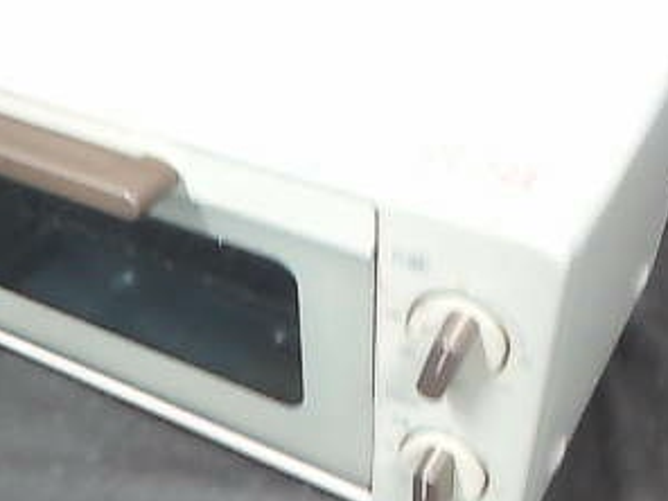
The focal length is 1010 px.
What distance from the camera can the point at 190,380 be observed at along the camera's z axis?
48.4 centimetres

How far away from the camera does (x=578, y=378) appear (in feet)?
1.430

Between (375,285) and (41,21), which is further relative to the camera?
(41,21)

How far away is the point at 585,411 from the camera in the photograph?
1.738 feet

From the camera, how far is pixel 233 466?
50.3 centimetres

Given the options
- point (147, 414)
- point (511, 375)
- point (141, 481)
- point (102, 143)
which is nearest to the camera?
point (511, 375)

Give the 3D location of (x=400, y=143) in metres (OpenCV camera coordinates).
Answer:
(0.023, -0.037, 0.361)

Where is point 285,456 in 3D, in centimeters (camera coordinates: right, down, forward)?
(-2.3, 9.8, 47.7)

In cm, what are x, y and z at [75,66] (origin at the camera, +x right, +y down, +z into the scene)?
(-10.3, -7.4, 40.5)

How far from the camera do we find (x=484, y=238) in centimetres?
32.9

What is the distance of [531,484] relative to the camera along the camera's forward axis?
412 mm

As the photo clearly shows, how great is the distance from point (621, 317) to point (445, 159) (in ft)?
0.650

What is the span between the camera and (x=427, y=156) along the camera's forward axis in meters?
0.355

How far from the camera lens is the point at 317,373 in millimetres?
418

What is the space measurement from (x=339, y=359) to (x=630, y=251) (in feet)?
0.446

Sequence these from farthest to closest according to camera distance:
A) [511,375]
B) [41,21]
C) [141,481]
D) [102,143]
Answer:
1. [141,481]
2. [41,21]
3. [102,143]
4. [511,375]

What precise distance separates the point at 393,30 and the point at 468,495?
18.9 cm

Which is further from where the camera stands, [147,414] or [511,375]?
[147,414]

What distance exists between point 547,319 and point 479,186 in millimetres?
49

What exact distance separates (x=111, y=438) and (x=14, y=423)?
5.5 centimetres

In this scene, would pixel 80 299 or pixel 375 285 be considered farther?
pixel 80 299

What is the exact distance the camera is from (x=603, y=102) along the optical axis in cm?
37.9

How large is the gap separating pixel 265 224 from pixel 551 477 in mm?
185
